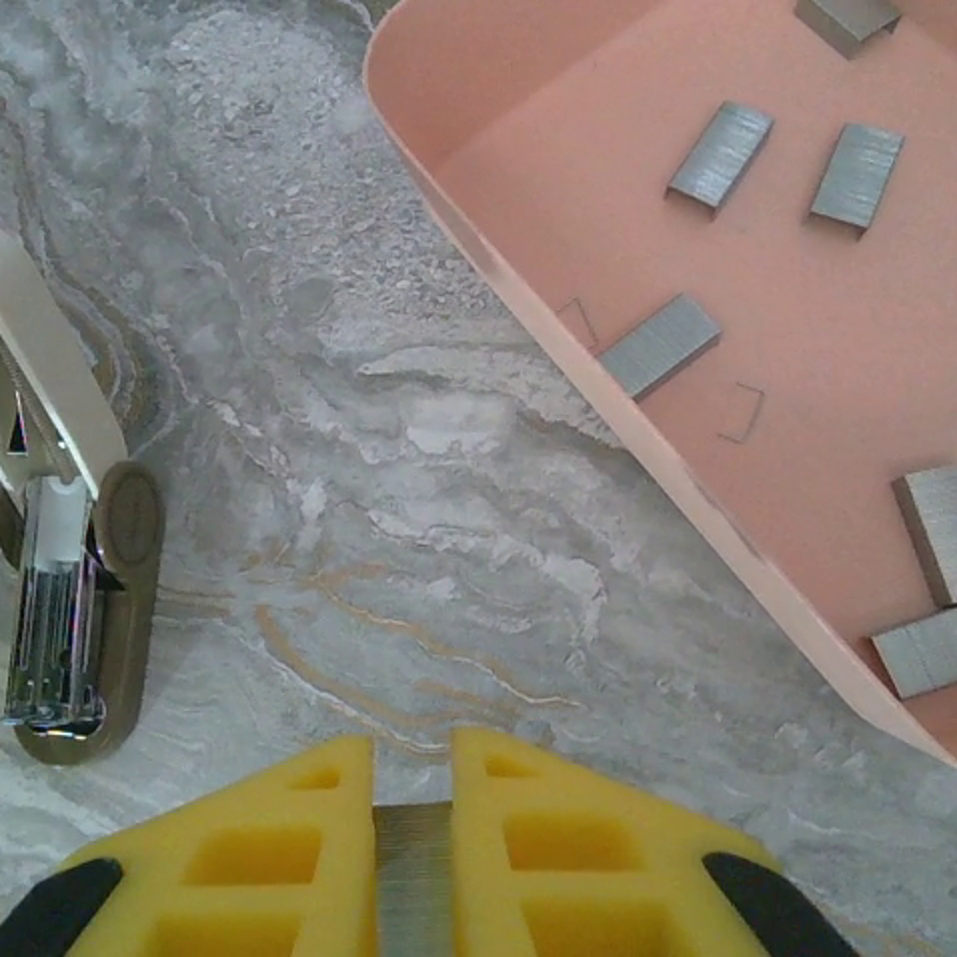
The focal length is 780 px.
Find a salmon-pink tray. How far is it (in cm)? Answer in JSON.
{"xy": [545, 117], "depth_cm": 19.4}
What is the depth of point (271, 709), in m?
0.169
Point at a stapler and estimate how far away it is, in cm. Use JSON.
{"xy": [77, 515], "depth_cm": 16.4}
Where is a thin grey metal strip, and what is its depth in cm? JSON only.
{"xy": [661, 347], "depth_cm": 16.8}
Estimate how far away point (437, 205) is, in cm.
16.2
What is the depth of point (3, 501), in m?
0.175
